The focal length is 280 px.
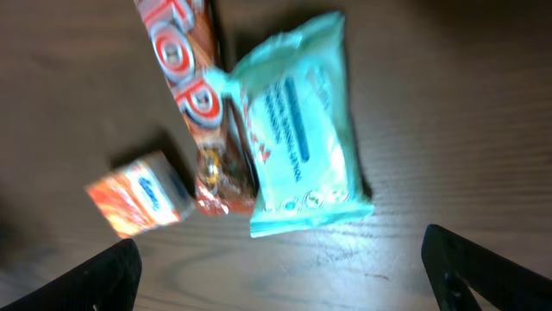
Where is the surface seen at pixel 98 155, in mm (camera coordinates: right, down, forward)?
(-154, 2, 245)

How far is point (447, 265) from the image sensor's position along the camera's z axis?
8.1cm

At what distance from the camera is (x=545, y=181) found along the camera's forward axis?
0.544 feet

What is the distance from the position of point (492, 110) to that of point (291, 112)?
0.378 feet

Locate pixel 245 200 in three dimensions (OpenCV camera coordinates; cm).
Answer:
(-2.0, 3.4, 20.2)

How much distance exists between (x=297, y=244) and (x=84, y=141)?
0.667 feet

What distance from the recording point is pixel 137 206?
21.4cm

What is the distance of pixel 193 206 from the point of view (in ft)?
0.778

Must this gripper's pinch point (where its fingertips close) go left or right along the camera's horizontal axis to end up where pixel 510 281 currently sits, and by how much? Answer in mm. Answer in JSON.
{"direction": "right", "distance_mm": 52}

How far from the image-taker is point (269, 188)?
0.562 feet

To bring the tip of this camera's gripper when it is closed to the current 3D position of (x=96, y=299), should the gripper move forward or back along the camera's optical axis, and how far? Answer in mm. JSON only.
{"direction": "back", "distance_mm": 20}

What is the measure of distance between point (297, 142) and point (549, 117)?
0.457ft

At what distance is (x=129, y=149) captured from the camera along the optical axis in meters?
0.234

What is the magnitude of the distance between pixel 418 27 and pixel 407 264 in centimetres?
16.5

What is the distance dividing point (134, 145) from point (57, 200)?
0.422 feet

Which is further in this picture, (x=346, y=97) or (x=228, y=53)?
(x=228, y=53)

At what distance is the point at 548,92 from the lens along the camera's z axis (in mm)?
149

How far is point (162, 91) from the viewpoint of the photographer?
206mm

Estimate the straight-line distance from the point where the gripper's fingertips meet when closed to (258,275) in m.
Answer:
0.174

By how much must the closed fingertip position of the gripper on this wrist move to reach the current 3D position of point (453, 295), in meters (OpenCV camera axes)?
(0.053, 0.006, -0.014)

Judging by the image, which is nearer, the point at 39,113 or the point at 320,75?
the point at 320,75

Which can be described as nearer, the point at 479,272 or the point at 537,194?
the point at 479,272

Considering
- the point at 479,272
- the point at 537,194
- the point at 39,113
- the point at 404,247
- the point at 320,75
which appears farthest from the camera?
the point at 39,113

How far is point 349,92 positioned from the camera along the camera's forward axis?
0.571 ft

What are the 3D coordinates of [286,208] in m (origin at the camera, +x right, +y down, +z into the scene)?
(0.009, 0.034, 0.177)

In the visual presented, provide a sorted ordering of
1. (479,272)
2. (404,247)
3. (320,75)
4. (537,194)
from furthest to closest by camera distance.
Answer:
1. (404,247)
2. (537,194)
3. (320,75)
4. (479,272)
